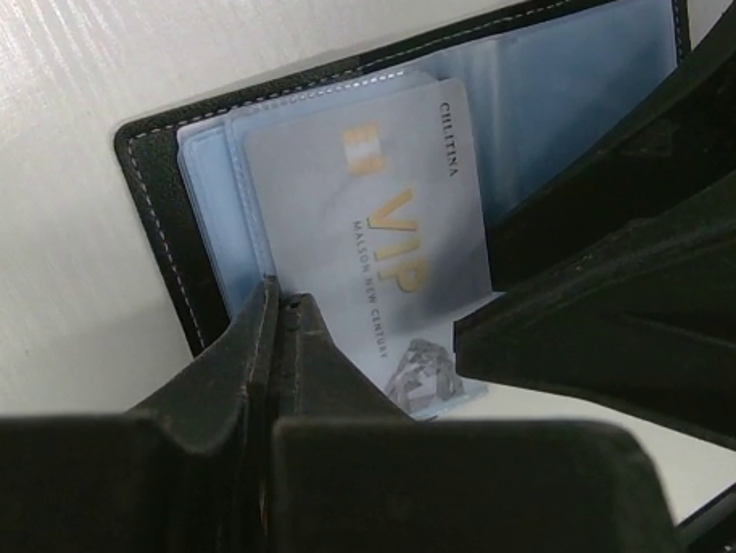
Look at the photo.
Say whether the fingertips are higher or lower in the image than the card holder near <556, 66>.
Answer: lower
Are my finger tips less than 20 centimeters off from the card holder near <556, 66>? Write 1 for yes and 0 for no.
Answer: 1
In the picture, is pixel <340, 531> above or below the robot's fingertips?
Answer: below
